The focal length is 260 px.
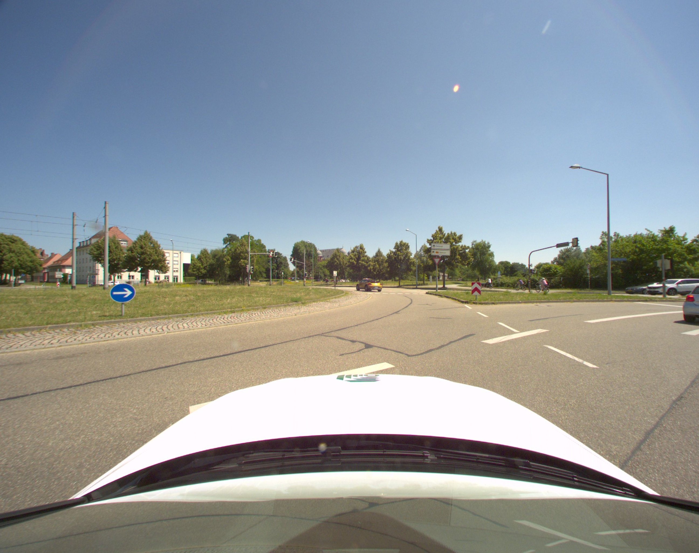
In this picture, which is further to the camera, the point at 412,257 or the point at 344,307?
the point at 412,257

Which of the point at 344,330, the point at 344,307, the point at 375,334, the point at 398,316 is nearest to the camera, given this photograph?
the point at 375,334

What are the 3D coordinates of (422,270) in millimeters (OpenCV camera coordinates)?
(14483, -1002, 55322)

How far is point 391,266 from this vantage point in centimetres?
5151

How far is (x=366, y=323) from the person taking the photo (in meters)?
8.46

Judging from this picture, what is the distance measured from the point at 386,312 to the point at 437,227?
3743 centimetres

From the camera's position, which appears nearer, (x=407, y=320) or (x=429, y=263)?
(x=407, y=320)

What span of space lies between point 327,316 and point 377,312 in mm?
2340

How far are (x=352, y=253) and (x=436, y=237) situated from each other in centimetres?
2036

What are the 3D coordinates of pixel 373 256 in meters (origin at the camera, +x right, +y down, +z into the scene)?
(4.81, -4.55, 65.26)

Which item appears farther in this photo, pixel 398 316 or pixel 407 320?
pixel 398 316

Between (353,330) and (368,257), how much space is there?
168 feet

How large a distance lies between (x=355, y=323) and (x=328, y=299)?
26.9ft

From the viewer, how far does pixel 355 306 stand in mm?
13439

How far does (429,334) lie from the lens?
6.89m

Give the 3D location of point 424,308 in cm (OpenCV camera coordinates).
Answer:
(334, 160, 1251)

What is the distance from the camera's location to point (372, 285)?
28137mm

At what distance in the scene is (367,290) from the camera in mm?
28856

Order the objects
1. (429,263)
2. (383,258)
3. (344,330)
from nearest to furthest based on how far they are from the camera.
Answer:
(344,330) < (429,263) < (383,258)

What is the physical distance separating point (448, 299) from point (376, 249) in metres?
48.1

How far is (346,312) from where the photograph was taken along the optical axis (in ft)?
35.8

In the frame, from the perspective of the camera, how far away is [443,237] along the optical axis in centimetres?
4401

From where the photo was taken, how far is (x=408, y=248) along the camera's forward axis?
51.6 metres
